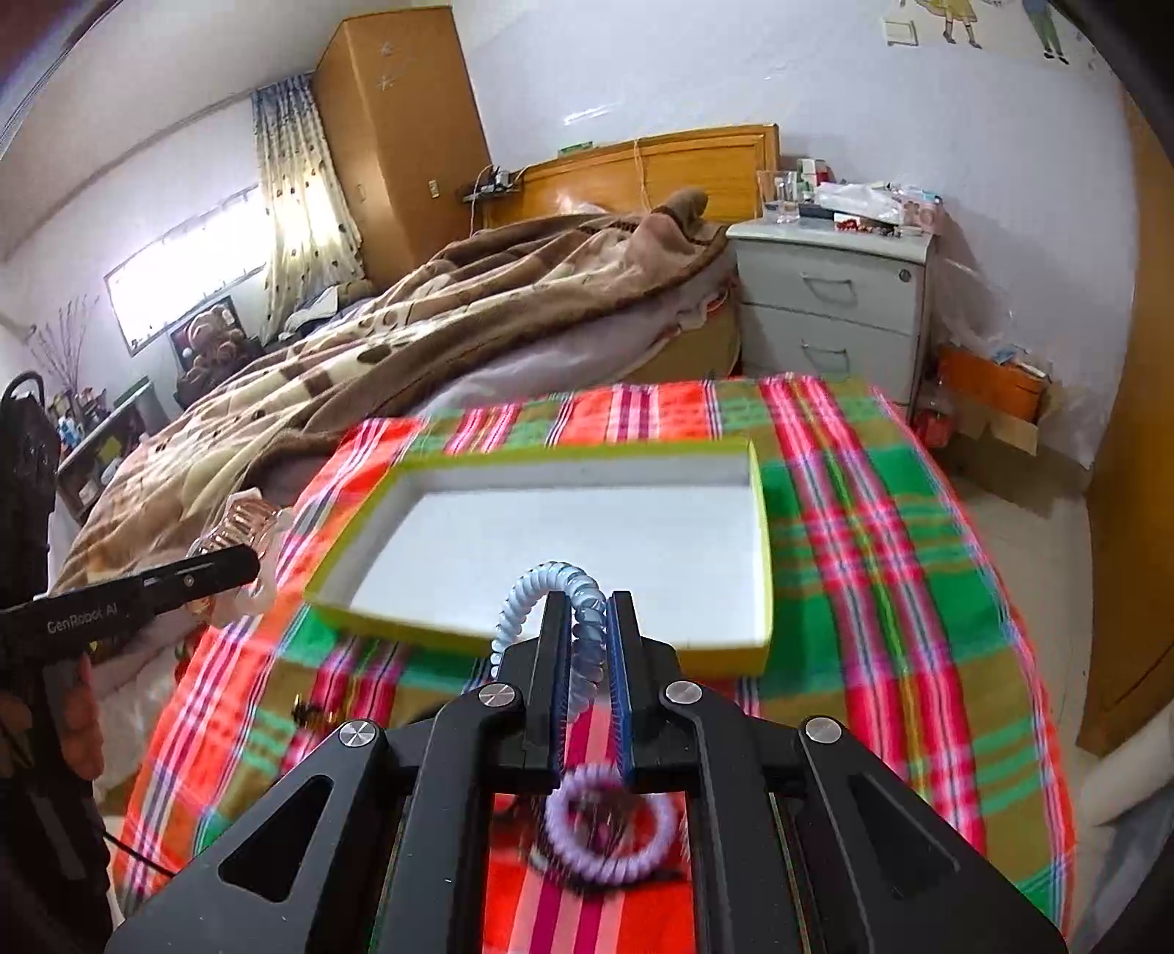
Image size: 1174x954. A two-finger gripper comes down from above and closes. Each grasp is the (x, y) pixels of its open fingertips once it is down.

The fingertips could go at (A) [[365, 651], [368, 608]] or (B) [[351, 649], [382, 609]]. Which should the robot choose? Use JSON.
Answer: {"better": "B", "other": "off_balance"}

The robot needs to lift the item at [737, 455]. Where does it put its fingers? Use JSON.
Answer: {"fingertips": [[423, 680], [459, 612]]}

